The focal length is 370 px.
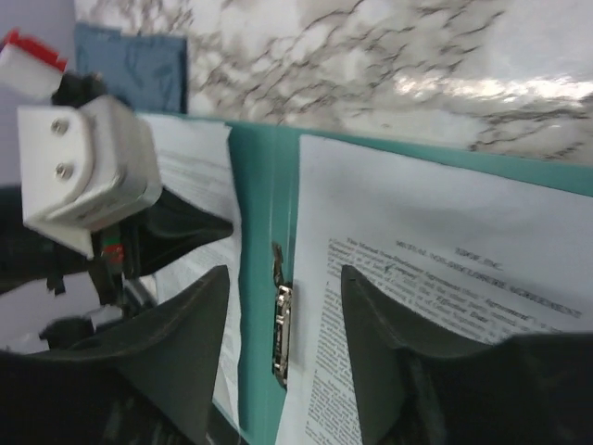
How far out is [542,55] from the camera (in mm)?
129

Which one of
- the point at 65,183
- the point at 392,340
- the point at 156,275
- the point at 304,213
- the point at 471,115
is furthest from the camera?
the point at 156,275

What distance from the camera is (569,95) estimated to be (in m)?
0.12

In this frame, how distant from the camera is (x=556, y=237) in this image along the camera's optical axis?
13.3 centimetres

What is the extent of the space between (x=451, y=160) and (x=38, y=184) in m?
0.17

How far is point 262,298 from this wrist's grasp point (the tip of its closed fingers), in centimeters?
15.4

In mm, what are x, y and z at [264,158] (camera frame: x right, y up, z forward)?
(-25, 48, 262)

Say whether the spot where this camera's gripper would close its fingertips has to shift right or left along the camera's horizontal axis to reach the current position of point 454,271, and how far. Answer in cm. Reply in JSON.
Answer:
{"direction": "right", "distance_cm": 7.6}

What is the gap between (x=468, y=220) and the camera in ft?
0.51

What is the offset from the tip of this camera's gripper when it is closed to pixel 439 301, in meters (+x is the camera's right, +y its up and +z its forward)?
(0.072, -0.017, 0.022)

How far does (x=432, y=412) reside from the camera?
54 millimetres

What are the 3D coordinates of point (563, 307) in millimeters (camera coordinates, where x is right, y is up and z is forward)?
(98, -31, 134)

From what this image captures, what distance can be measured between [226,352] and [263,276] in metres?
0.12

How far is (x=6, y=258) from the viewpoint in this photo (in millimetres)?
182

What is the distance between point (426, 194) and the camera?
0.17 meters

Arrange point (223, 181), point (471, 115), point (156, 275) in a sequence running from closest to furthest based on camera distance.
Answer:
point (471, 115)
point (223, 181)
point (156, 275)

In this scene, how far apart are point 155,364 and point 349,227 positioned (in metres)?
0.15

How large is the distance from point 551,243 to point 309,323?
0.16 metres

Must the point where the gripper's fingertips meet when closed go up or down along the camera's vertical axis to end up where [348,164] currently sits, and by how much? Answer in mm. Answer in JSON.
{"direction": "up", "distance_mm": 53}

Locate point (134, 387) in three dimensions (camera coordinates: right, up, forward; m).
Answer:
(-0.028, -0.028, 0.061)

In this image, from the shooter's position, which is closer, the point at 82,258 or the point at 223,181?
the point at 82,258

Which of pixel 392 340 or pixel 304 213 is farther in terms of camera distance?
pixel 304 213

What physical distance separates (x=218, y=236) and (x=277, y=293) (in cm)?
7.2

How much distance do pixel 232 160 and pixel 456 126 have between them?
0.18 meters

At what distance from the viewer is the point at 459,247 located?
16.0 centimetres

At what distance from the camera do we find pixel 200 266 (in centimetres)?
36.6
